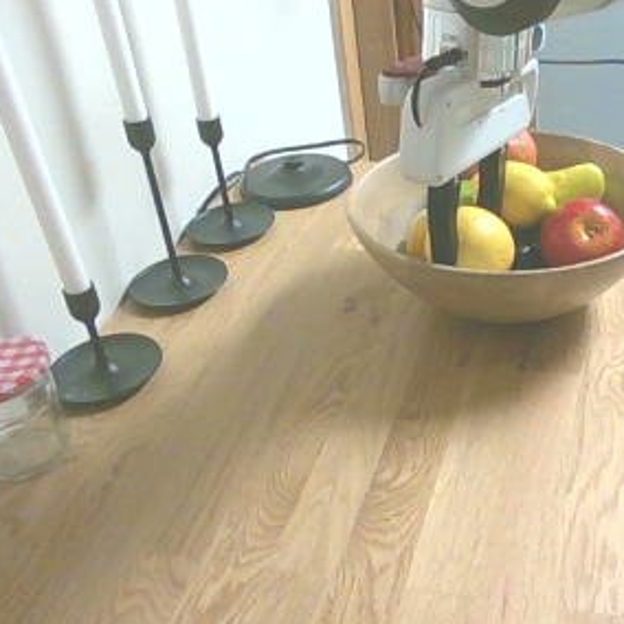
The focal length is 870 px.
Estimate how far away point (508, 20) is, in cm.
55.3
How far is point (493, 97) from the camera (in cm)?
73.2
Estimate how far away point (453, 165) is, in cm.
68.2
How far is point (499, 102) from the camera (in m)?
0.745
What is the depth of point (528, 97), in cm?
79.9
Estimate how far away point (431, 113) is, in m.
0.648
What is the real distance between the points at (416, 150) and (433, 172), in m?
0.021
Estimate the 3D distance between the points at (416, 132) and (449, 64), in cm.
6.0
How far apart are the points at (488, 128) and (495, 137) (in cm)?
1.9
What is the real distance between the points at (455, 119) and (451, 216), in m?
0.085
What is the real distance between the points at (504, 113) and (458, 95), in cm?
10.2
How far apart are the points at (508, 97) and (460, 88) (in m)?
0.105
